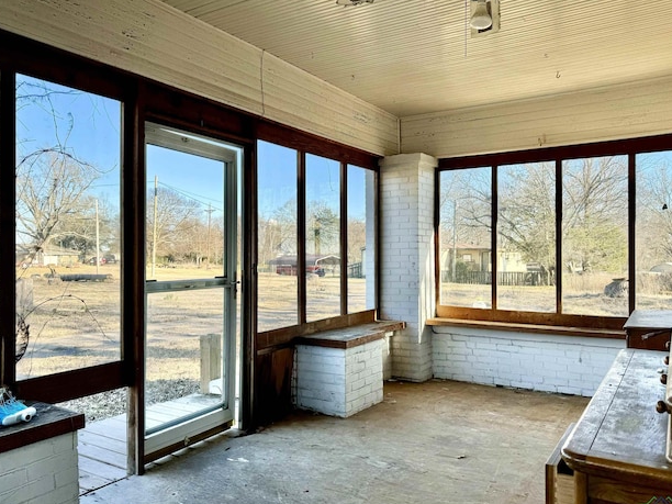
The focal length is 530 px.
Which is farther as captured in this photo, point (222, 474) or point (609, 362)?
point (609, 362)

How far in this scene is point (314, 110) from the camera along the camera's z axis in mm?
5052

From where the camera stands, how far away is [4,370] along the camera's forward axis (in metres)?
2.77

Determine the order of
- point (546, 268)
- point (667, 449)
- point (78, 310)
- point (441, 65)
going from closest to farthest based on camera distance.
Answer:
point (667, 449)
point (78, 310)
point (441, 65)
point (546, 268)

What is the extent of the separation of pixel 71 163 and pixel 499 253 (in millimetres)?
4428

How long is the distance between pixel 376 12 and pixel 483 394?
12.4 ft

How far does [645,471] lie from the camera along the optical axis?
137 centimetres

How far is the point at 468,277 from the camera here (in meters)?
6.18

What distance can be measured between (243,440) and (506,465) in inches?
75.6

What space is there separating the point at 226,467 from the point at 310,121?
9.99ft

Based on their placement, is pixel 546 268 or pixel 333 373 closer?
pixel 333 373

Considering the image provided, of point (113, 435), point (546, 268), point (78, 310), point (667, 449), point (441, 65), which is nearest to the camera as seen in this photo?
point (667, 449)

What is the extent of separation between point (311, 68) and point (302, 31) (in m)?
0.79

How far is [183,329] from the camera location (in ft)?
13.0

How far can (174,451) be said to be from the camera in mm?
3820

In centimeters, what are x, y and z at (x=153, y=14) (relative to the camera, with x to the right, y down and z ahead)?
(-118, -154, 347)

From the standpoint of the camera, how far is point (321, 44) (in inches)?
168

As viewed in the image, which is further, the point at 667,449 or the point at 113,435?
the point at 113,435

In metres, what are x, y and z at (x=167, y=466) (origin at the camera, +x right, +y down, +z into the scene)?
(-1.13, 1.44, 3.58)

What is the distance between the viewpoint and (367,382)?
5.00 m

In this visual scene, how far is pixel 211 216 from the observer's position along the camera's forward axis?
4.21 m

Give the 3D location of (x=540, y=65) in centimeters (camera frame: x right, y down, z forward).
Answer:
(180, -164, 471)

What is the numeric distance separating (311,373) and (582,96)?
3.88m
